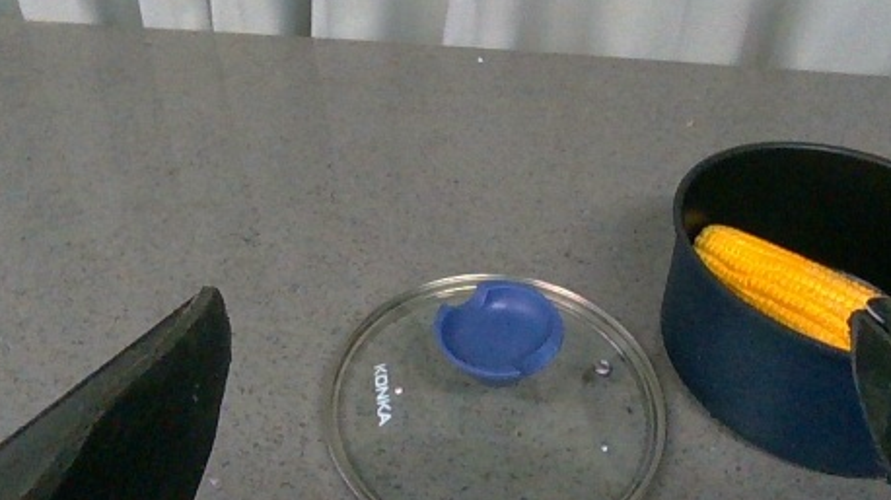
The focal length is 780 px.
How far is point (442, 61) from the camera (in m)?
0.732
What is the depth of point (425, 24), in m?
0.757
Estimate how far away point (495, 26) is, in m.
0.735
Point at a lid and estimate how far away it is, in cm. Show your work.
Position in the image: (498, 409)
Opposite edges: (332, 399), (664, 434)
Size in the image = √((664 − 332)² + (434 − 399)²) = 334 px
True size ≈ 16.3 cm
Depth = focal length × true size / size in the image = 780 × 16.3 / 334 = 38.1 cm
